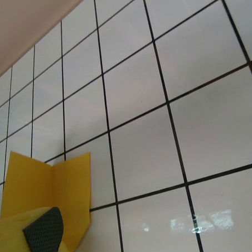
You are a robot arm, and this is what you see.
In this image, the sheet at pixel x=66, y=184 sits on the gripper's left.
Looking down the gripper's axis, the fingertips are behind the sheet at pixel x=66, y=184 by 201 mm.
